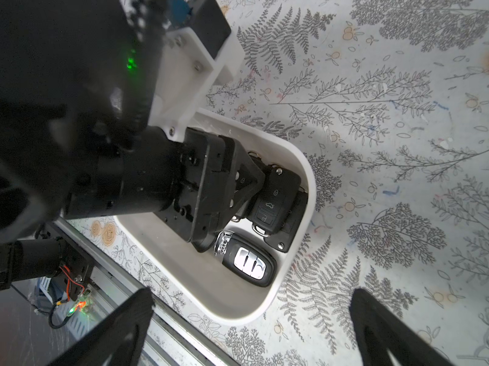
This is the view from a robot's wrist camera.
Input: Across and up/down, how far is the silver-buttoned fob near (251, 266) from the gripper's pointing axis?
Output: Left by 0.1 cm and down by 9.0 cm
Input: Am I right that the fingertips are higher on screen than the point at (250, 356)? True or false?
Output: True
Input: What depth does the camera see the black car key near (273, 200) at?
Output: 20.9 cm
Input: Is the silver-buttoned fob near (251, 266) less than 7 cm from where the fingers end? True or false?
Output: False
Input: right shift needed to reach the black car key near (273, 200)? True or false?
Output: True
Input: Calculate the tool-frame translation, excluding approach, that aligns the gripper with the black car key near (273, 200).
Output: Right by 2.1 cm and down by 2.0 cm
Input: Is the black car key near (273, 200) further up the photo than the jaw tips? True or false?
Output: True
